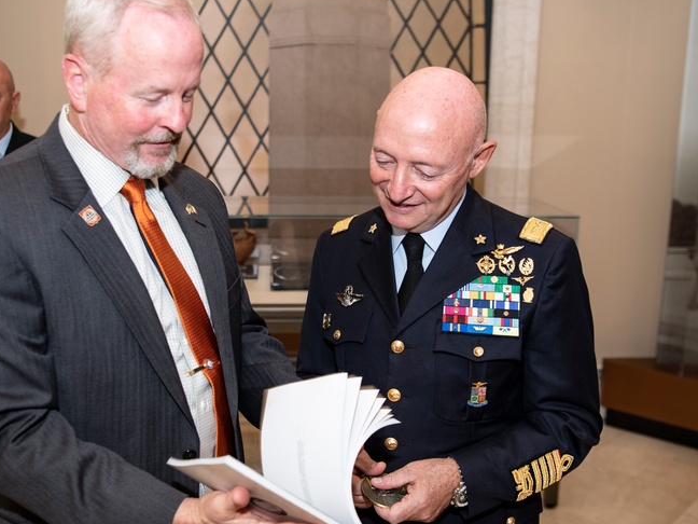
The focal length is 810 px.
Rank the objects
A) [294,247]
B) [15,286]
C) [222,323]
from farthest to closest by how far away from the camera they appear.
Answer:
[294,247] → [222,323] → [15,286]

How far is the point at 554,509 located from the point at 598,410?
8.12 ft

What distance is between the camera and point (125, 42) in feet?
4.26

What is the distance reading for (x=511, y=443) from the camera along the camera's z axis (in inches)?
61.9

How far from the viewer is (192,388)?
145 centimetres

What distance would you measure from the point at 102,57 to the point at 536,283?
905mm

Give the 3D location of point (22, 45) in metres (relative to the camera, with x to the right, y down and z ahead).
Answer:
(-1.84, -1.21, 4.55)

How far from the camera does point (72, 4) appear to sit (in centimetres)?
133

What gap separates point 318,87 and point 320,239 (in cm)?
316

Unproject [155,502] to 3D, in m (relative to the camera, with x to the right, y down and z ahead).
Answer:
(-0.31, 0.38, 1.27)

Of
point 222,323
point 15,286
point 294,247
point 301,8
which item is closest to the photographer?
point 15,286

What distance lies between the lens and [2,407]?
1207 mm

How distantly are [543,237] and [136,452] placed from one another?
0.89 m

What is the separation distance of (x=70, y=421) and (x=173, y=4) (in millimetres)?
707

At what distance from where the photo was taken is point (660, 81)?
201 inches

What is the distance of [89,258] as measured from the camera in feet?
4.29

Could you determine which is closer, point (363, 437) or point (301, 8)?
point (363, 437)

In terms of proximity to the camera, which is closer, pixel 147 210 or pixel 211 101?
pixel 147 210

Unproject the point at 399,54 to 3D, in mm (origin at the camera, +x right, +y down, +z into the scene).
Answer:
(302, -1257, 4981)

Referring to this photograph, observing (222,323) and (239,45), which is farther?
(239,45)

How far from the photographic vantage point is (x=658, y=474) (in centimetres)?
429

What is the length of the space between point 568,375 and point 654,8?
411 centimetres

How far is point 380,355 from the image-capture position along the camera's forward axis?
5.52 ft
